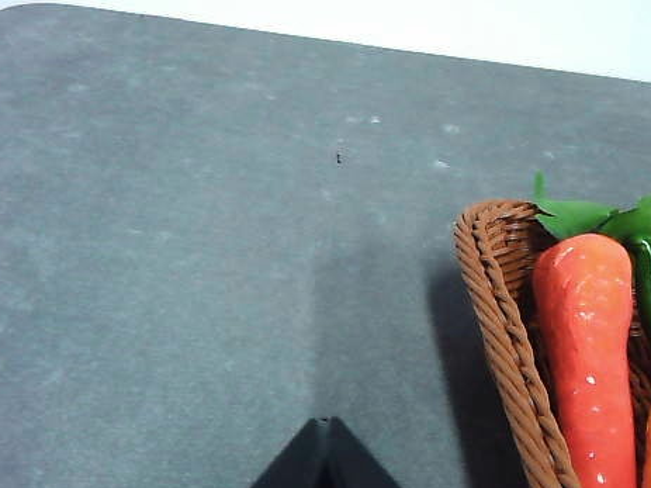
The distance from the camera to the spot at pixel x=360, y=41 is 0.719 meters.
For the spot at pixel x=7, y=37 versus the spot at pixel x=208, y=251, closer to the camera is the spot at pixel x=208, y=251.
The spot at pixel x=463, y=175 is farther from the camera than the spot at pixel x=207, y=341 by 0.182 meters.
